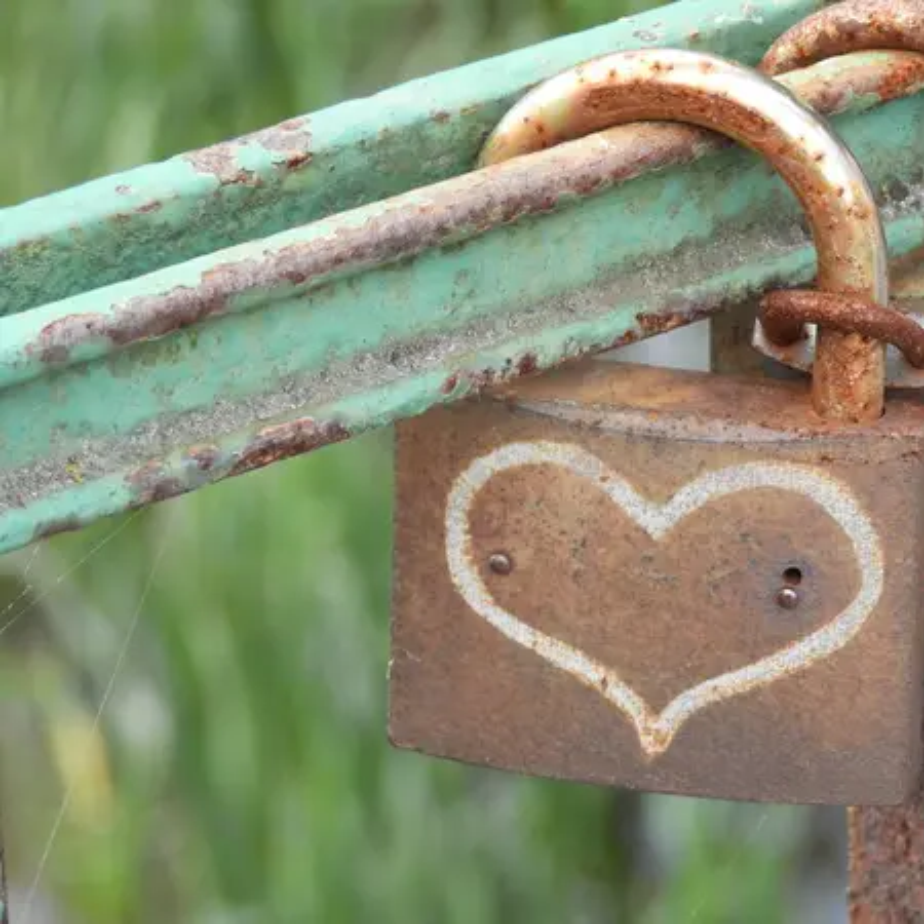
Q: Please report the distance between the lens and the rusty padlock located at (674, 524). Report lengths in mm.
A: 337 mm
